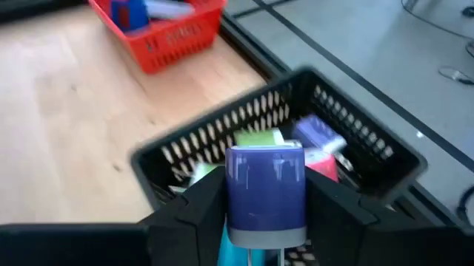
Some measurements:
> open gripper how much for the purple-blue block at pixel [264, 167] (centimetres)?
2.6 centimetres
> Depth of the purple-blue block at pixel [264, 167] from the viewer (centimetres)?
8.1 centimetres
